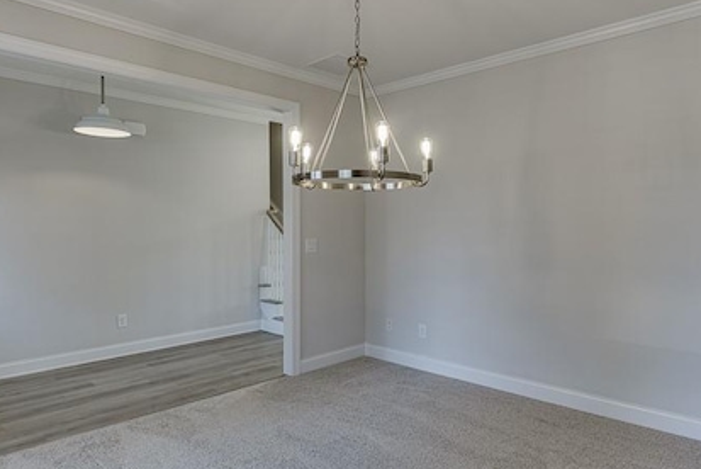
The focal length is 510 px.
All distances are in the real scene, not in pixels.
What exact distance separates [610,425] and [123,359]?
436 centimetres

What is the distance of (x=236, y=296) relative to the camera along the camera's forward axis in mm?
6208

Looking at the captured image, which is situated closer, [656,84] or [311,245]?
[656,84]

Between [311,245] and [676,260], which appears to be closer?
[676,260]

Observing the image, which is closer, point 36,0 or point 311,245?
point 36,0

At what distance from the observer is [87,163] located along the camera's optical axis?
5.02 metres

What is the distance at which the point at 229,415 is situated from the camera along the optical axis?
3620mm

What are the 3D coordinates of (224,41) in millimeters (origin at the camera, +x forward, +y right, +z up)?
(3796, -926, 1428)

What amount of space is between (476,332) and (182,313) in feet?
10.7

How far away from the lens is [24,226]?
4.65m

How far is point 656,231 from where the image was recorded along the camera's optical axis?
3276 millimetres

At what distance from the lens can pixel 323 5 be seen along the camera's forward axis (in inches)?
125

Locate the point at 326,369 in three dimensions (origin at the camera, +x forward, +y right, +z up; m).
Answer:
(4.67, -0.21, -1.23)

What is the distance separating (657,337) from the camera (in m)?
3.27

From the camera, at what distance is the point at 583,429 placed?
332cm

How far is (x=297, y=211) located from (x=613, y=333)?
265cm

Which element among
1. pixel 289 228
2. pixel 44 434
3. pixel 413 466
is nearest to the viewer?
pixel 413 466

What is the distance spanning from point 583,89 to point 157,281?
14.6 ft

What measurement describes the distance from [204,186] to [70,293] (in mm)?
1782

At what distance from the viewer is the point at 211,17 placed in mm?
3356

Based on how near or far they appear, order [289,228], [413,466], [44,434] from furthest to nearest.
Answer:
1. [289,228]
2. [44,434]
3. [413,466]

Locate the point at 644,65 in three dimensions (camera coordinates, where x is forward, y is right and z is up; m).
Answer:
(3.31, 1.94, 1.12)

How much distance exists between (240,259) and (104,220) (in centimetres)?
162
